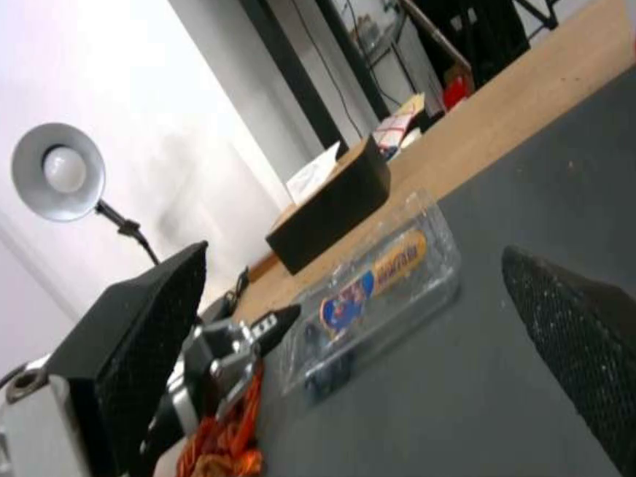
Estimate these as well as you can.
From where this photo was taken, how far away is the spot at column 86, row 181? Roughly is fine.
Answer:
619 millimeters
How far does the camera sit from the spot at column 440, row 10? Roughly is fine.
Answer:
2302 millimeters
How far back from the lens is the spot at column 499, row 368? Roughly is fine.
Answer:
247 millimeters
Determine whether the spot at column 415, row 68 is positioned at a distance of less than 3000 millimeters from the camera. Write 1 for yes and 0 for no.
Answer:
1
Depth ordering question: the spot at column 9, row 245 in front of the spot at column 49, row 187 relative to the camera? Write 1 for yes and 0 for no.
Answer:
0
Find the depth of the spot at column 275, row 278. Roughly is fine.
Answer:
765 millimeters
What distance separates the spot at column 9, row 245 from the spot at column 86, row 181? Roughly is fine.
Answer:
731 millimeters
